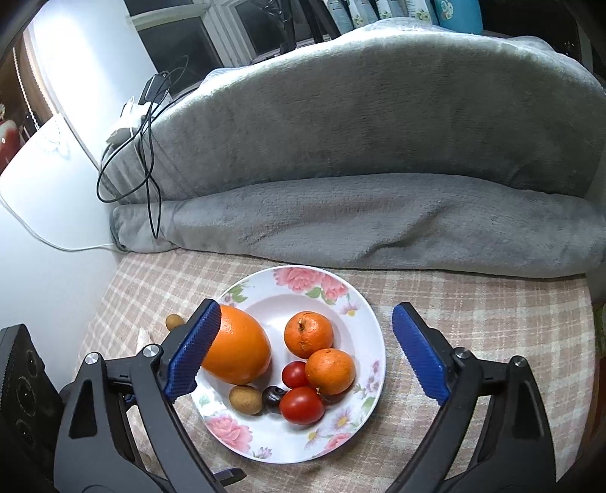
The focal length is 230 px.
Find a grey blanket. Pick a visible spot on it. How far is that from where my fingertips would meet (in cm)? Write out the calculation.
Where the fingertips would meet: at (306, 304), depth: about 12.9 cm
Grey blanket: at (375, 221), depth: about 20.6 cm
Forward = object depth - fingertip depth = 20.6 - 12.9 = 7.7 cm
Right of the fingertips: about 6.4 cm
Down from the fingertips: about -5.3 cm
Total distance = sqrt(forward^2 + right^2 + down^2) = sqrt(7.7^2 + 6.4^2 + (-5.3)^2) = 11.3 cm
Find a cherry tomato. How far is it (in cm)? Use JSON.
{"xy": [302, 406], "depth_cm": 13.3}
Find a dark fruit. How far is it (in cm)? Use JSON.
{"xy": [272, 394], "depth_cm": 15.7}
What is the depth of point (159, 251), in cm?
38.3
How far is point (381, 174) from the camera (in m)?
0.200
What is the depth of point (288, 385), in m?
0.159
